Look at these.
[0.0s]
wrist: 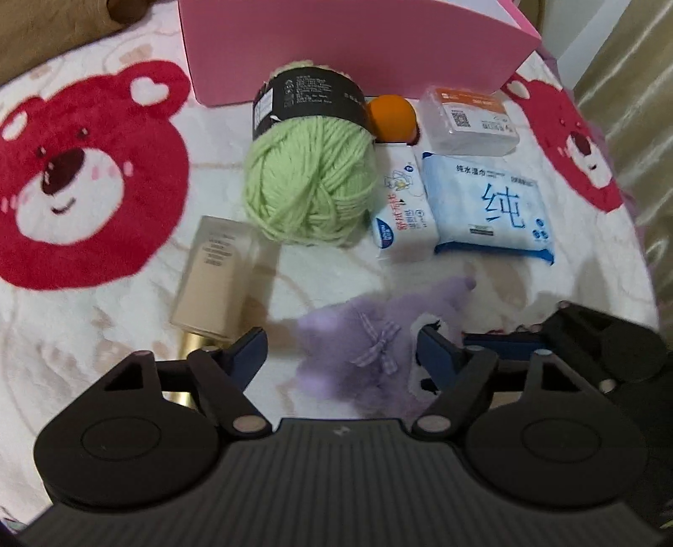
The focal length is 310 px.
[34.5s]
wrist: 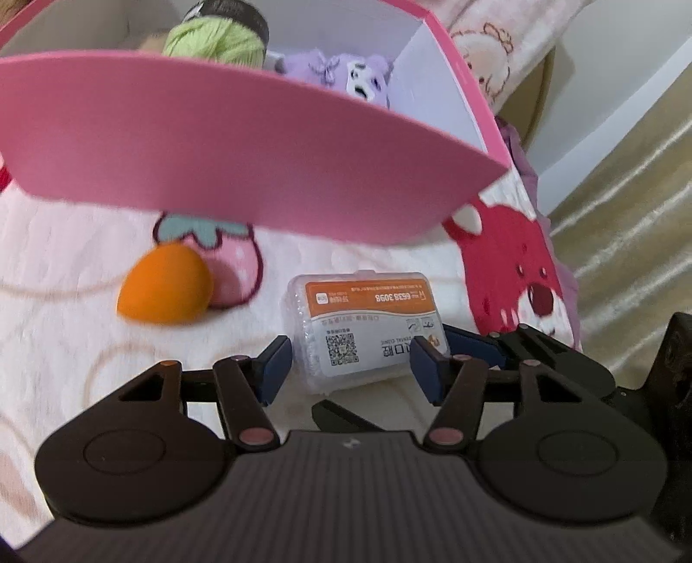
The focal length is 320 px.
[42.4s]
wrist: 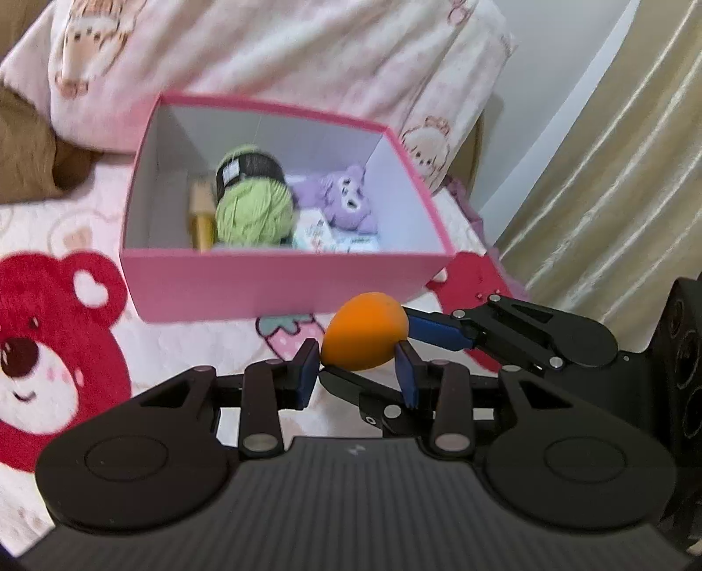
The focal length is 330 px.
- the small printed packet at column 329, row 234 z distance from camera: 14 in.
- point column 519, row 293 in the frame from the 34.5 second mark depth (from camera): 11 in.
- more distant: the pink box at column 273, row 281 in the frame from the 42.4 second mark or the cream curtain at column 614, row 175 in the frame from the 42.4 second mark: The cream curtain.
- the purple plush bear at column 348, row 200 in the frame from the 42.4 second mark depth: 15 in.
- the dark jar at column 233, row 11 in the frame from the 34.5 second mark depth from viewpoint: 6 in.
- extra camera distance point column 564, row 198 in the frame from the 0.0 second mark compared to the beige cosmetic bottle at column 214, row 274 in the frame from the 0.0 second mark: 5 in.
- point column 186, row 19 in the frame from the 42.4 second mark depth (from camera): 9 in.
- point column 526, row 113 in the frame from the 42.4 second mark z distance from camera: 29 in.
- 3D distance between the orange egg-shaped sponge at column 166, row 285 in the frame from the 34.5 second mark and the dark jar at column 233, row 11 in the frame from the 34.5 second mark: 7 in.
